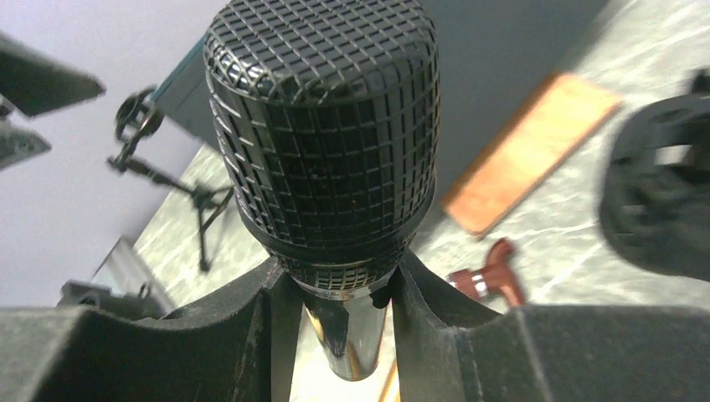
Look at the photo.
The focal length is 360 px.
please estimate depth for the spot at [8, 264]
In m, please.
0.649
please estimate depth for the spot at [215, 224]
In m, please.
0.651
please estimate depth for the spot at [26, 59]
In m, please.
0.225
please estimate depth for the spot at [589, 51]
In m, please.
0.450
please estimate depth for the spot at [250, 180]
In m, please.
0.071
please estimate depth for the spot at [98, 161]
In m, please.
0.684
